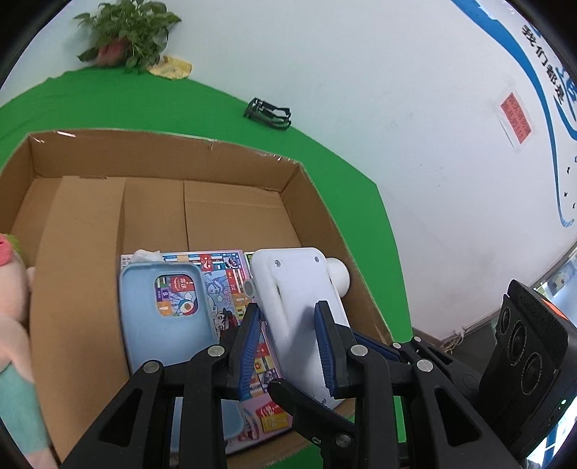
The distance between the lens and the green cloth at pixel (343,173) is 777 mm.
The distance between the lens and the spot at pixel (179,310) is 181 mm.
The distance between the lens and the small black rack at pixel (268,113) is 713 mm.
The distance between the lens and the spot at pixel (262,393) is 174 mm.
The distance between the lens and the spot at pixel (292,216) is 407 mm.
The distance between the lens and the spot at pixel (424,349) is 150 mm.
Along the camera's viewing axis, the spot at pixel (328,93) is 695 mm out.
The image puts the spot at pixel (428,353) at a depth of 145 mm.
